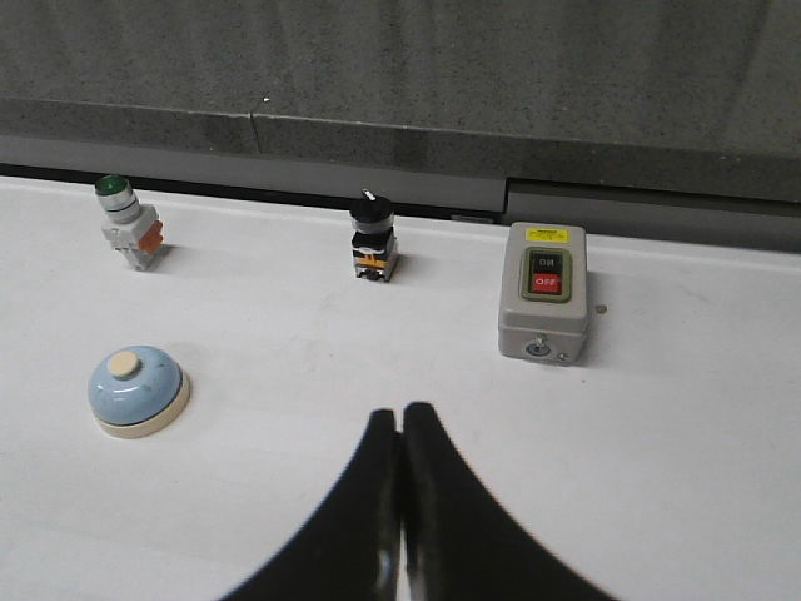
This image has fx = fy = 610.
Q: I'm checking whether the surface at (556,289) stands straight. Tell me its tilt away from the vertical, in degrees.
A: 89
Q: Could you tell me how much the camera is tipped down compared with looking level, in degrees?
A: 45
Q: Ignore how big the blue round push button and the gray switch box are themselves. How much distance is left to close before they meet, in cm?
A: 22
